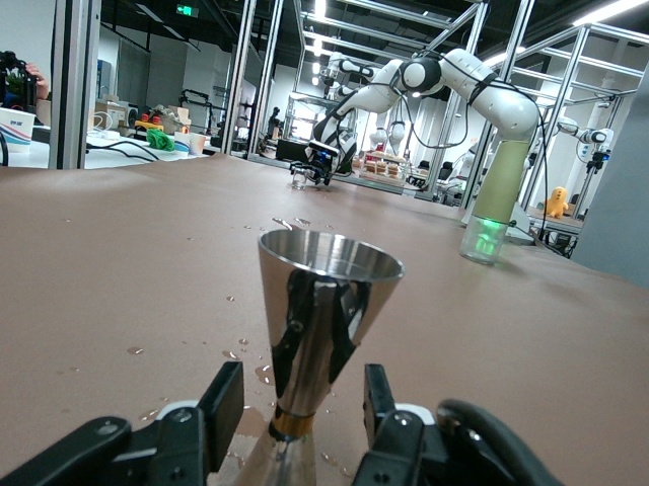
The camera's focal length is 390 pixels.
(1) I need to know: is pixel (160,396) over 400 mm from the camera?
Solution: nope
(2) How far is pixel (60,338) to pixel (215,247), in millimeters?
Solution: 248 mm
(3) When you look at this picture and think about how far things are from the camera, which would you say is nearer, pixel (215,247) or pixel (128,293)?
Solution: pixel (128,293)
